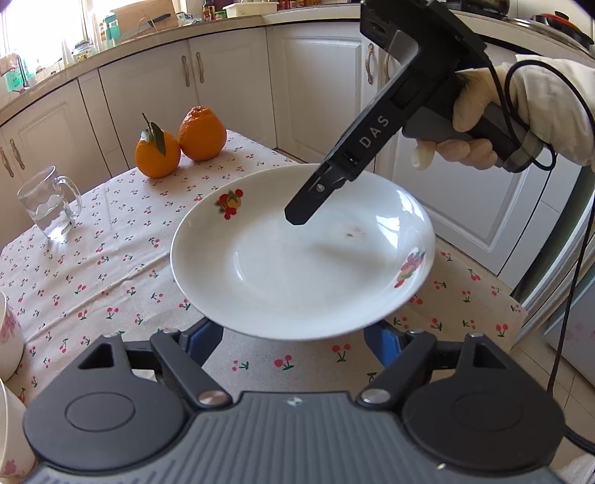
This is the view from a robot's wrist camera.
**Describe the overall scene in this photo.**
A black gripper reaches over a kitchen table covered with a patterned cloth, with a white dish in front of it. Two orange fruits and a clear glass mug sit on the table, and a gloved hand holds a black device labelled DAS from the right. Pale cabinets and a counter line the background.

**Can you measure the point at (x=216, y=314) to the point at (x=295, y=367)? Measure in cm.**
About 9.1 cm.

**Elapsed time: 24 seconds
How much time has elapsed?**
The elapsed time is 24 seconds.

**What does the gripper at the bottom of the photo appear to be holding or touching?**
A white floral-decorated dish

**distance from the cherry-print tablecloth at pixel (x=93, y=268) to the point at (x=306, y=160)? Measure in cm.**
About 116.6 cm.

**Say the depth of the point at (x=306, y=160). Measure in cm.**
About 129.9 cm.

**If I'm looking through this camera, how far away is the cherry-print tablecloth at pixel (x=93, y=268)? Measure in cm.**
About 27.0 cm.

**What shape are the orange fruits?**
They are roughly round.

